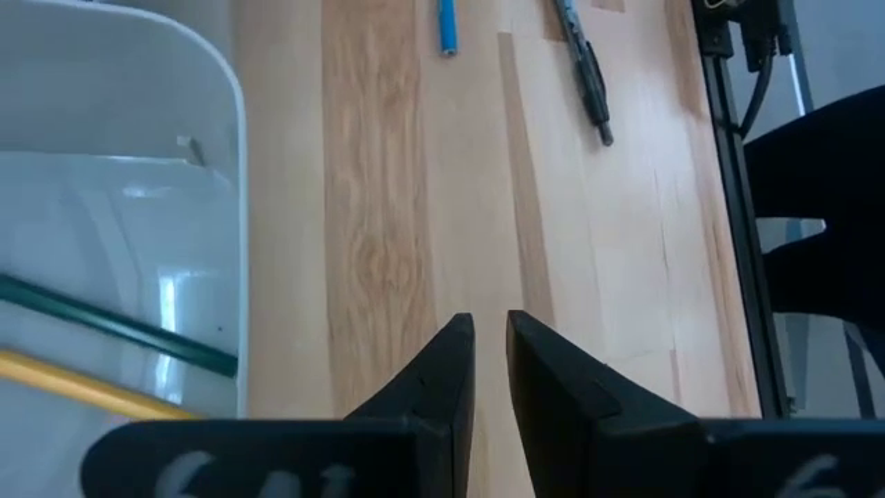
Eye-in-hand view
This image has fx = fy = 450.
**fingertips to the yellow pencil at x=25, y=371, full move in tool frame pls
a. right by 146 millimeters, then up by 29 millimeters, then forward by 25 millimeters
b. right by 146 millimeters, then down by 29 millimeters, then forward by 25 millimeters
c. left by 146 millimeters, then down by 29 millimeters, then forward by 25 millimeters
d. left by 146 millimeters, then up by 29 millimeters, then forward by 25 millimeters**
c

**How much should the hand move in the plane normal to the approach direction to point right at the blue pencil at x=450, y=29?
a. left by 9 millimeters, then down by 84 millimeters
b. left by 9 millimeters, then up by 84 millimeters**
b

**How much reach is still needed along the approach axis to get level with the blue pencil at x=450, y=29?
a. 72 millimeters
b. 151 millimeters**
b

